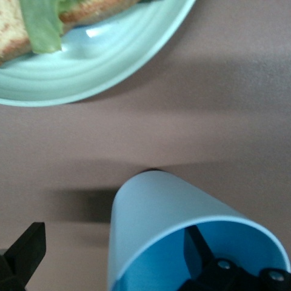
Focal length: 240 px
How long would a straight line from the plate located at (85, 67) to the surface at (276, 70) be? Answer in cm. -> 11.8 centimetres
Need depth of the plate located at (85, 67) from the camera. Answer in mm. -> 140 millimetres
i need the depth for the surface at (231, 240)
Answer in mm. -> 149 millimetres
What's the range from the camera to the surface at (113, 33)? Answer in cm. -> 13.7 centimetres
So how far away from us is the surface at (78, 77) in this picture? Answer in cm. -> 13.8 centimetres
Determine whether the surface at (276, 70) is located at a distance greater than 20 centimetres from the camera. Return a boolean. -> false
